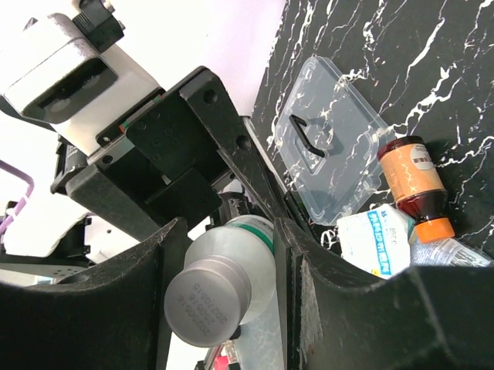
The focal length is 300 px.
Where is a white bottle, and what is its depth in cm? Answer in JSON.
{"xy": [224, 288], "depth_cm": 10.4}
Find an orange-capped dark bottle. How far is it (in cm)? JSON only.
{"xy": [419, 192], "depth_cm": 26.8}
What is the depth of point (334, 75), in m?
0.434
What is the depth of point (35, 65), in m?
0.124
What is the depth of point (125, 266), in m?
0.083
